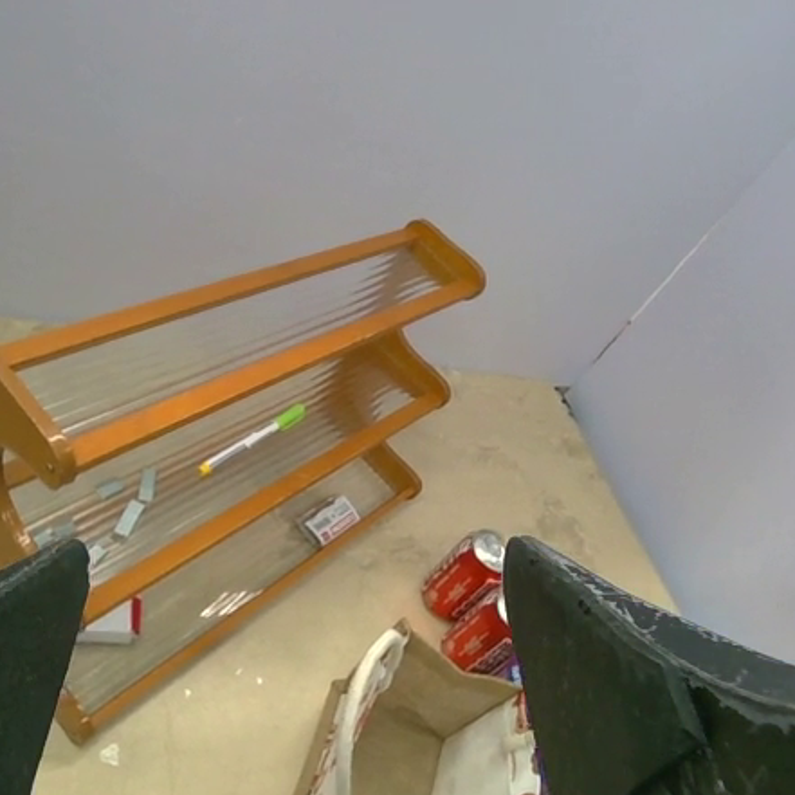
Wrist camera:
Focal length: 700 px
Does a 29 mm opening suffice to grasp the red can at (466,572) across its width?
no
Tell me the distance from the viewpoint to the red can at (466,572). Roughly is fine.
748 mm or so.
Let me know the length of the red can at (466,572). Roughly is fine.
It comes to about 114 mm.
